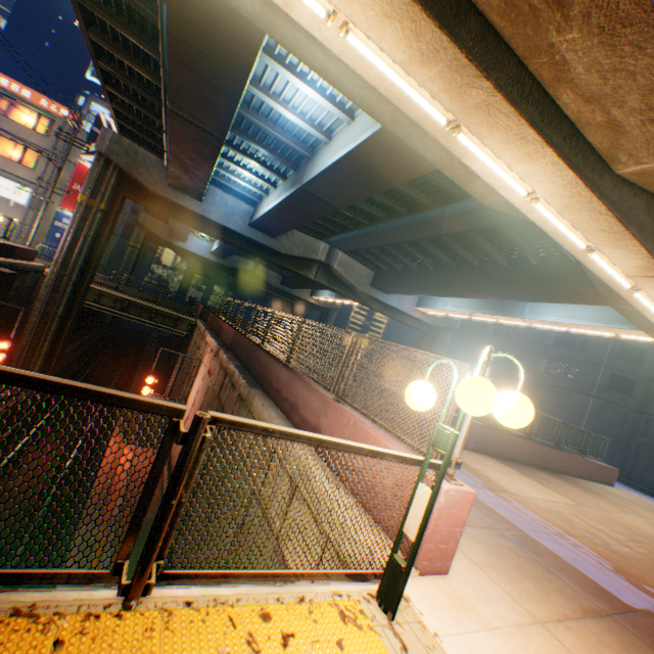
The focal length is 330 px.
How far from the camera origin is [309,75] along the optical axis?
988 cm

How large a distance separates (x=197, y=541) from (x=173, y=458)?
7782 mm

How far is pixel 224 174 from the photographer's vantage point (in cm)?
1919

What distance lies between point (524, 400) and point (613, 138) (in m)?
5.95

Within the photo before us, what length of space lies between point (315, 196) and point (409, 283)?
1160 cm

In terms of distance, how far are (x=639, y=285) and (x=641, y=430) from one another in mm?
28526

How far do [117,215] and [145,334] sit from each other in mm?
35504

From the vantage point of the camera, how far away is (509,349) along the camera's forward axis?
125 feet

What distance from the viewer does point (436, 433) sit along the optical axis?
2.76 m

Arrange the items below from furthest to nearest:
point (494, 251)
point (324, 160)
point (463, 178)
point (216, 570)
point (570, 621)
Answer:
point (494, 251)
point (324, 160)
point (463, 178)
point (570, 621)
point (216, 570)

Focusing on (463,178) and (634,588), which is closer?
(634,588)

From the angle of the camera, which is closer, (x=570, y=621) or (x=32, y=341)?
(x=570, y=621)

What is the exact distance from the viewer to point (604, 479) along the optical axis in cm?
1603

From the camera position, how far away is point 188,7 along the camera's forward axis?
7.18 m

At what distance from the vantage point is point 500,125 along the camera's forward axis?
17.6 feet

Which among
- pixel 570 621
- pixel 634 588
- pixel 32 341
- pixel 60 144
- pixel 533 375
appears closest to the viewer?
pixel 570 621

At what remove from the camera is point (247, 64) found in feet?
26.9

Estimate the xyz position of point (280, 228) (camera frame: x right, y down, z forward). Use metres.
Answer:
(-3.04, -6.44, 21.36)

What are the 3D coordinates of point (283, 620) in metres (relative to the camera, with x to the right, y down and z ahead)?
(-0.29, 1.98, 2.21)

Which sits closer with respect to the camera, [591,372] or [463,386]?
[463,386]

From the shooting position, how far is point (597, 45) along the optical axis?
4352mm

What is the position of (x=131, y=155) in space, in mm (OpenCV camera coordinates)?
(-11931, -10436, 19938)

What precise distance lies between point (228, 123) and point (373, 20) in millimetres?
8307
